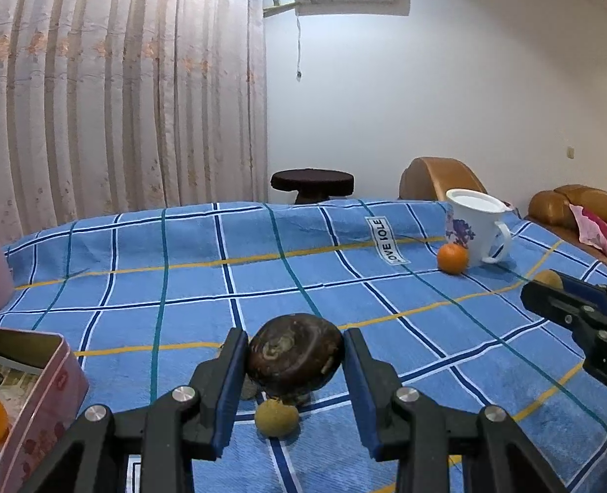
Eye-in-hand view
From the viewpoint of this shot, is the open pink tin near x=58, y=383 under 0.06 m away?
No.
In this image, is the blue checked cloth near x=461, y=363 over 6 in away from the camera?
Yes.
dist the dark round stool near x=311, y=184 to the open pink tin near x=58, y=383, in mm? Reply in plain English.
In the real scene, the dark round stool near x=311, y=184 and the open pink tin near x=58, y=383 are separated by 2052 mm, point to point.
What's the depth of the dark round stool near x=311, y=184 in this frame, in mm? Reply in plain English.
In this image, the depth of the dark round stool near x=311, y=184 is roughly 2109 mm.
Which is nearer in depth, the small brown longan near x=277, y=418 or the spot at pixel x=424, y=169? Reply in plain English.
For the small brown longan near x=277, y=418 versus the spot at pixel x=424, y=169, closer to the camera is the small brown longan near x=277, y=418.
